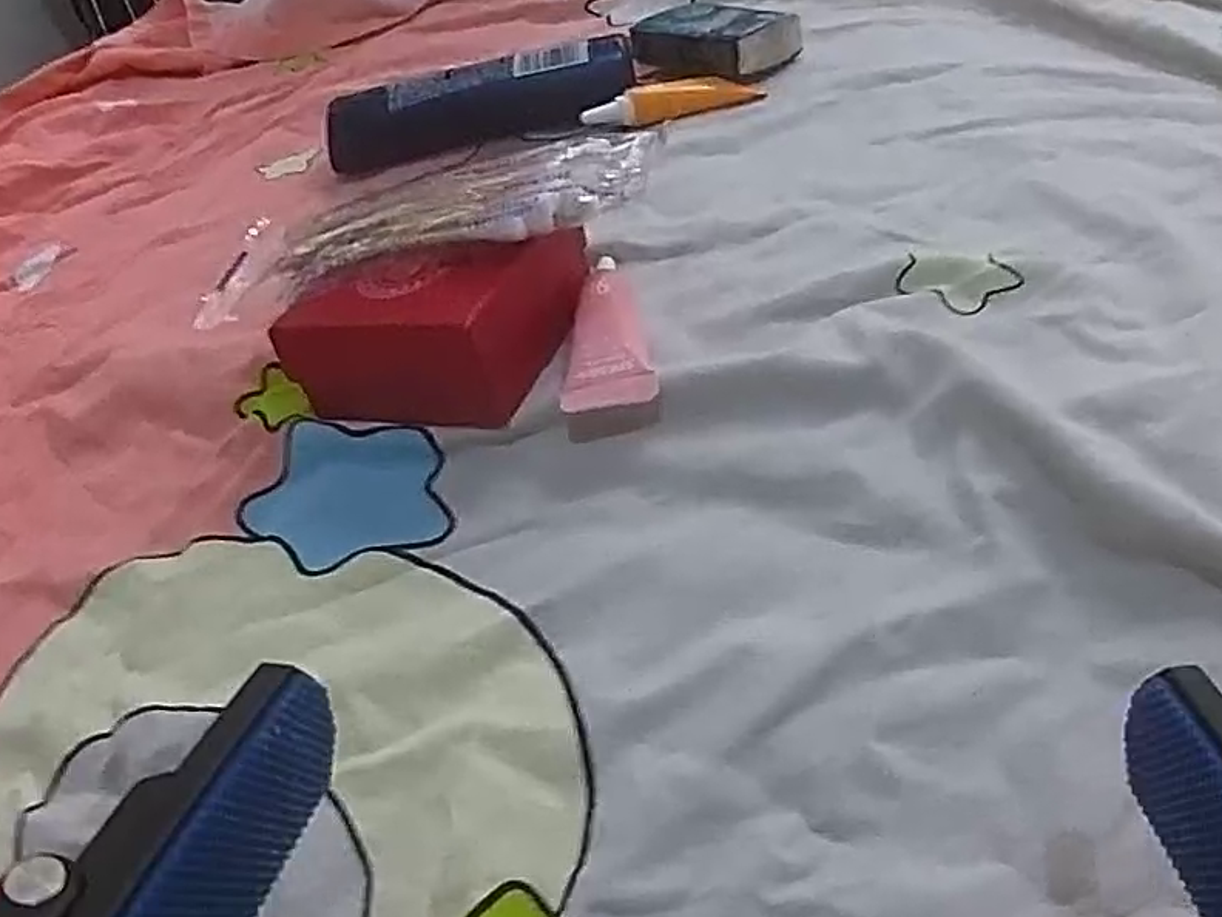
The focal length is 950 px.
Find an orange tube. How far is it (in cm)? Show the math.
Location: (675, 105)
Opposite edges: (581, 118), (746, 85)
Span in the image = sqrt((746 - 581)**2 + (118 - 85)**2) = 168 px
True span ~ 6.8 cm
Depth = focal length * true span / span in the image = 950 * 6.8 / 168 = 38.5 cm
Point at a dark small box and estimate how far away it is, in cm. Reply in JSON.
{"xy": [716, 39], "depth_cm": 36.8}
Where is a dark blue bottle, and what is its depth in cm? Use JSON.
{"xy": [482, 105], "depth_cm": 36.8}
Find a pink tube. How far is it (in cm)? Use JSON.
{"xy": [608, 360], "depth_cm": 24.0}
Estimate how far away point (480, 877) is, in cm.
15.8
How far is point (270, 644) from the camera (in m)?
0.205
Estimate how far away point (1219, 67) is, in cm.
33.2
